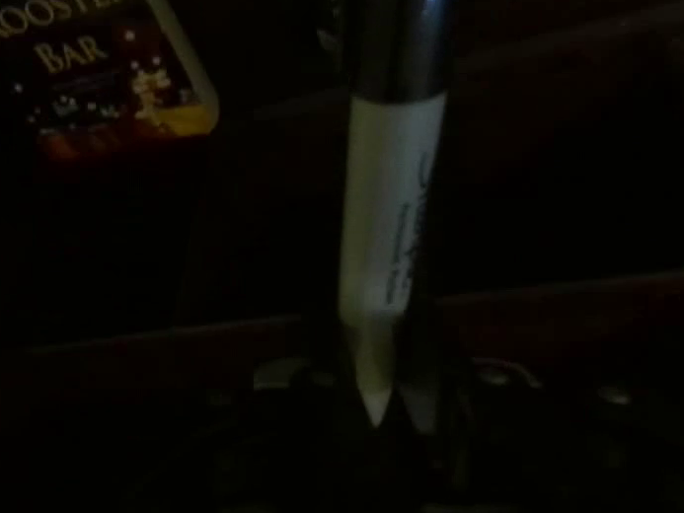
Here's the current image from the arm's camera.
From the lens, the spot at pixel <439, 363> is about 14 cm away.
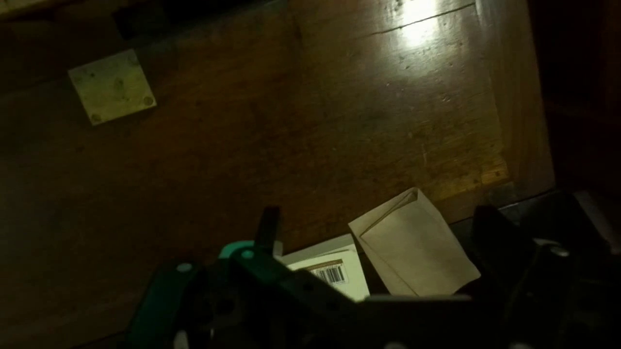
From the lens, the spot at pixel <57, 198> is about 43 cm away.
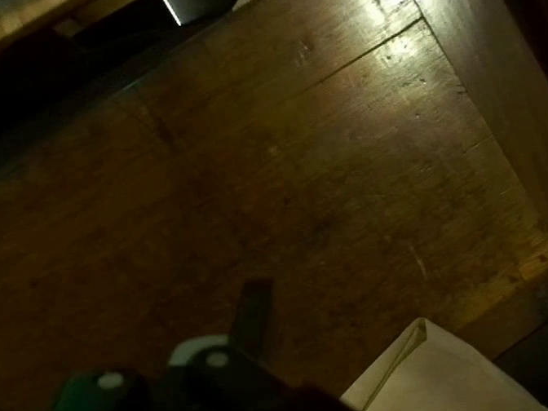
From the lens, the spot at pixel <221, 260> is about 45 cm away.
